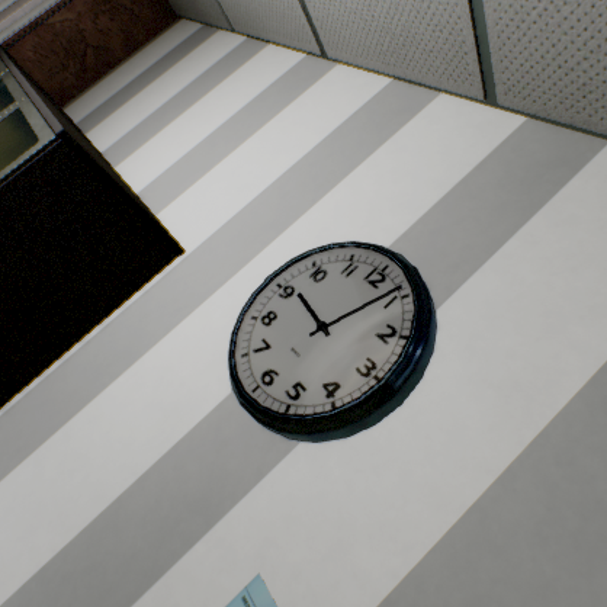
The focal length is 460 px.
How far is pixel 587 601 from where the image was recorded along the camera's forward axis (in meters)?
0.72

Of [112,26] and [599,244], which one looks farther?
[112,26]

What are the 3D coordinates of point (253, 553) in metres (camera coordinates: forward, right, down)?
(1.04, -0.11, 0.56)

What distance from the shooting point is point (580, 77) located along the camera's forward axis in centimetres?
115

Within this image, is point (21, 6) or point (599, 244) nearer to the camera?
point (599, 244)

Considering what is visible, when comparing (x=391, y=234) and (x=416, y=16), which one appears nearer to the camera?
(x=391, y=234)

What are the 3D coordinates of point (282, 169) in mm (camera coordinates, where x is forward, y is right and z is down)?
(1871, -72, -529)

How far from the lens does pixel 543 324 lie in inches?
40.1

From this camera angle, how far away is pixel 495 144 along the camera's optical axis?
1.42m

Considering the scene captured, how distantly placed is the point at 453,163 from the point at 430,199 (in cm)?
16

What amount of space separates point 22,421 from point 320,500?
1175mm

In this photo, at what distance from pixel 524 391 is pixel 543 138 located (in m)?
0.83

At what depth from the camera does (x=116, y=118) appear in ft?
9.76

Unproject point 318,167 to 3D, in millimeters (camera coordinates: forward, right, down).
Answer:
(1768, 67, -510)

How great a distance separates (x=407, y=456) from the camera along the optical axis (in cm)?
100

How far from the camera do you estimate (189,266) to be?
177 centimetres

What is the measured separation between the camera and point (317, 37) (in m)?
2.16

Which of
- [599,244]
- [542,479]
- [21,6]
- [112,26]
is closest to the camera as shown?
[542,479]

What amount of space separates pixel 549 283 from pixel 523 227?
0.20 m

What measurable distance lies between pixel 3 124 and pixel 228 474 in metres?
1.45

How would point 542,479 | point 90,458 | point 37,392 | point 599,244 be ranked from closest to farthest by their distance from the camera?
point 542,479 < point 599,244 < point 90,458 < point 37,392

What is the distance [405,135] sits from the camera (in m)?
1.64

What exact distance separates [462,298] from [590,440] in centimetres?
45
